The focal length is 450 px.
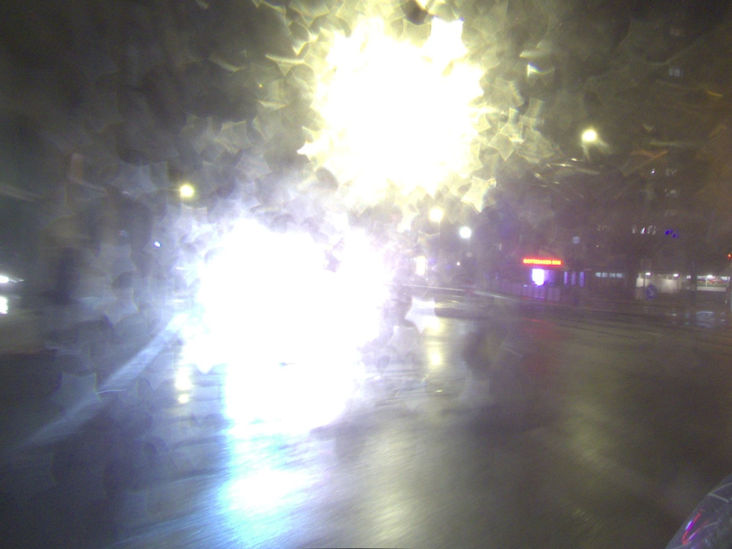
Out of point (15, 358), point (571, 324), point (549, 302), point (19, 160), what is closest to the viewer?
point (15, 358)

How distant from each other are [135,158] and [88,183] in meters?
5.68

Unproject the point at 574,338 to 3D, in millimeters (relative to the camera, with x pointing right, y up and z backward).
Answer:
(4798, -1417, -10549)

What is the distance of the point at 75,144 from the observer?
991cm

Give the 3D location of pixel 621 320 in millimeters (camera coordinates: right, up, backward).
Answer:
(8783, -1503, -15723)

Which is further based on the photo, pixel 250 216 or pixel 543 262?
pixel 543 262

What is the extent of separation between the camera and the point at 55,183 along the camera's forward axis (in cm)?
893

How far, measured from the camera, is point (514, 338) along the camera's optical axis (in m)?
10.4

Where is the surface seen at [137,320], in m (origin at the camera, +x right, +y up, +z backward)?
(-5.90, -1.14, -11.64)

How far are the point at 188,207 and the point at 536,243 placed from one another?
41.9 m

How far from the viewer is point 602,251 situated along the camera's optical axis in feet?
198

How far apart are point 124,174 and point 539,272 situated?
58.1 m

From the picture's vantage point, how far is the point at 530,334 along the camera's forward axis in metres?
10.9

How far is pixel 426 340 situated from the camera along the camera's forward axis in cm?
1002

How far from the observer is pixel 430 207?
199 feet

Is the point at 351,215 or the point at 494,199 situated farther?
the point at 351,215

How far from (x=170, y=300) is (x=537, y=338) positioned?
15.0 meters

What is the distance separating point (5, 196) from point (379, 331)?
8.13 meters

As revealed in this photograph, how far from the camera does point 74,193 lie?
993 centimetres

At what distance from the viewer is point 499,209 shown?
212 feet

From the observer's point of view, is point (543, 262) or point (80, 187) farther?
point (543, 262)

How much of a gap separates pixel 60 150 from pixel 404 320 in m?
9.72

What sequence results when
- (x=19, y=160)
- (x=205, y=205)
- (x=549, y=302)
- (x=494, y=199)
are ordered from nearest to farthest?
(x=19, y=160) < (x=549, y=302) < (x=205, y=205) < (x=494, y=199)
